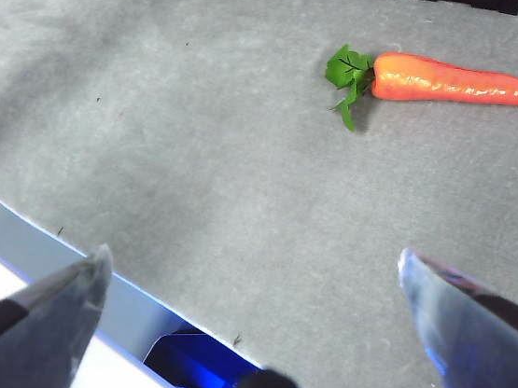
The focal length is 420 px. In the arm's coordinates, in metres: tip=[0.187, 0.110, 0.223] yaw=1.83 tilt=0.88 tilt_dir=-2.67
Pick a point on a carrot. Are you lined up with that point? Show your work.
Carrot: pixel (458, 81)
Where the gripper would land if it went straight down: (324, 342)
Error right in the picture ~ 0.126 m
Error up in the picture ~ 0.195 m
Picture right, in the arm's axes = (cos(yaw), sin(yaw)) = (cos(1.83), sin(1.83)) = (-0.256, 0.967)
Picture up, in the arm's axes = (-sin(yaw), cos(yaw)) = (-0.967, -0.256)
Move = error right * picture right + error up * picture up = 0.126 * (-0.256, 0.967) + 0.195 * (-0.967, -0.256) = (-0.221, 0.072) m
New position = tip + move = (0.187, 0.110) + (-0.221, 0.072) = (-0.034, 0.182) m
Length of the move = sqrt((-0.221)**2 + 0.072**2) = 0.232 m
Lined up (within 0.02 m)? 0.232 >= 0.02, so no
